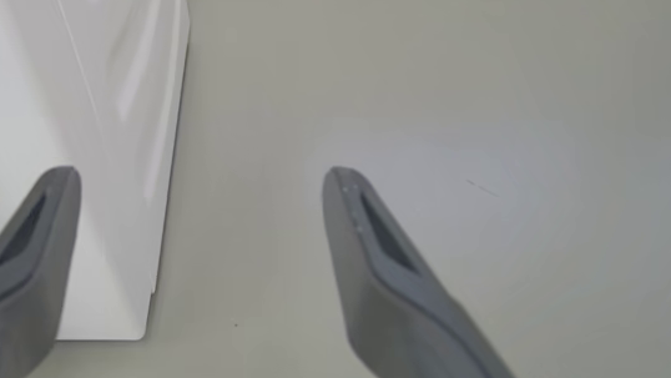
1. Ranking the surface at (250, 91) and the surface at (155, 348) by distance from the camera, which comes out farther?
surface at (250, 91)
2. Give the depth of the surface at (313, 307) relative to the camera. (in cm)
46.3
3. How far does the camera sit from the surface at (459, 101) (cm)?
59.3
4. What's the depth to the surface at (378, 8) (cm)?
68.5
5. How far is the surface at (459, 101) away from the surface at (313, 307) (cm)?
24.6
